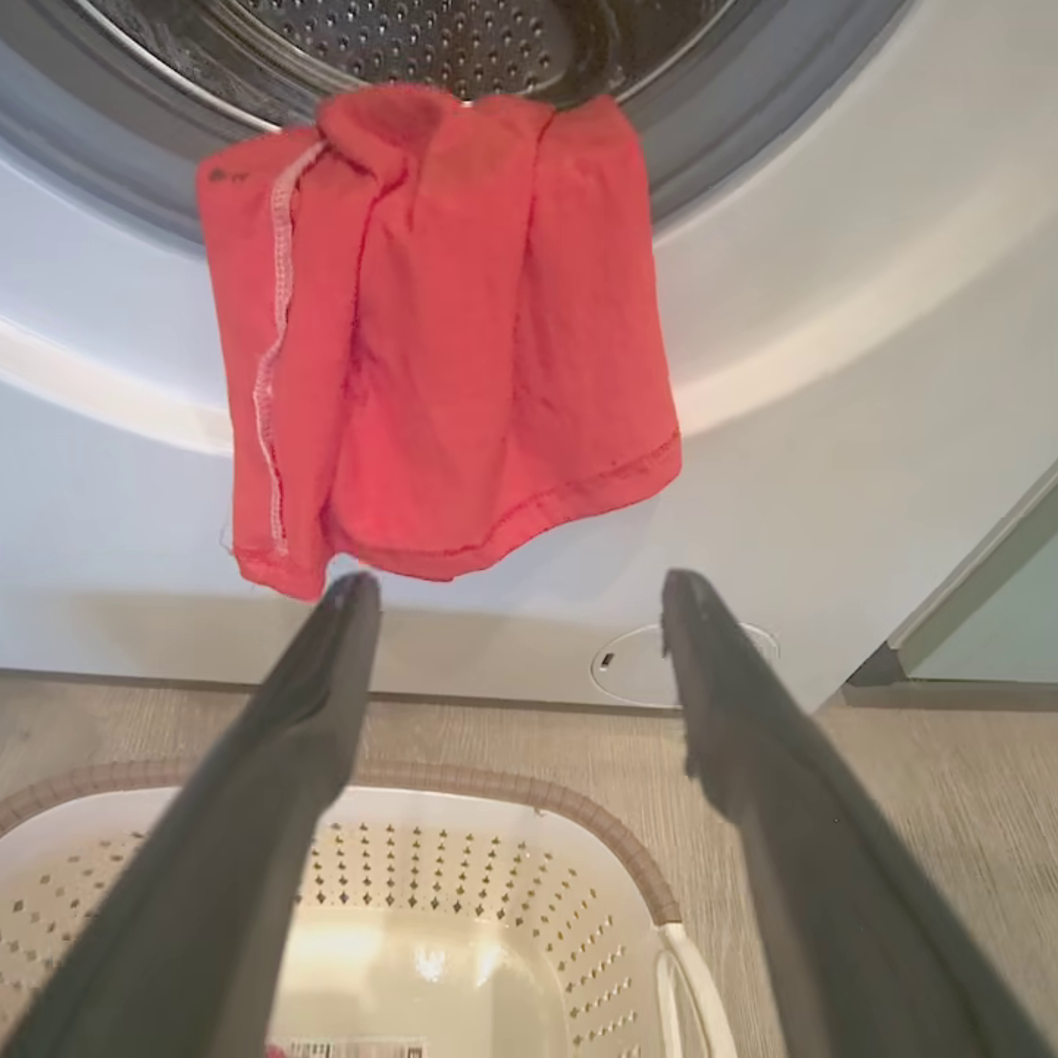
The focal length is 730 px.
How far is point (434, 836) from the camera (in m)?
0.339
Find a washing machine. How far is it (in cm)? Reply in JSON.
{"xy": [927, 369], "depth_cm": 26.7}
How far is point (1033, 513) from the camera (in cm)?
35.5
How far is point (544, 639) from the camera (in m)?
0.409
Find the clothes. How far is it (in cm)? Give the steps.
Position in the image: (444, 338)
Endpoints: (403, 84), (467, 574)
Size in the image = sqrt((467 - 403)^2 + (574 - 84)^2) = 494 px
Physical size ≈ 17.8 cm
Depth = focal length * physical size / size in the image = 730 * 17.8 / 494 = 26.3 cm
